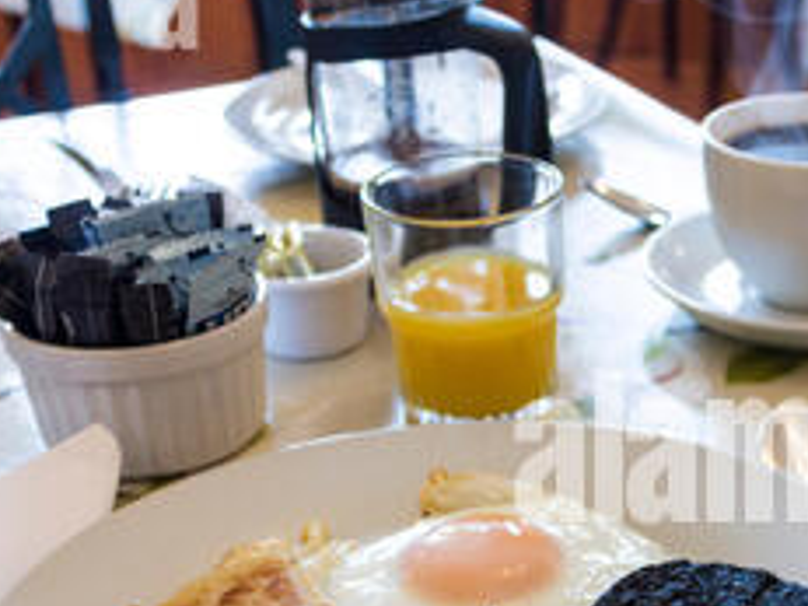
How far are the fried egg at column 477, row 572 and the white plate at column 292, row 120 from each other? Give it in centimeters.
39.8 cm.
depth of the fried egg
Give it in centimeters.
62.6 cm.
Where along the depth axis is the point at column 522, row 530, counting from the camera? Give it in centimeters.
64.0 cm.
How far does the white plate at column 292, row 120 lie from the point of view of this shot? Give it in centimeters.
95.5 cm.
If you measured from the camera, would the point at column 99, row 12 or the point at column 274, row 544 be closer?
The point at column 274, row 544.
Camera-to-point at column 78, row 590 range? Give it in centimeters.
61.1 cm.
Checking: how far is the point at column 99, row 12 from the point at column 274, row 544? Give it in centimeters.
54.7 cm.
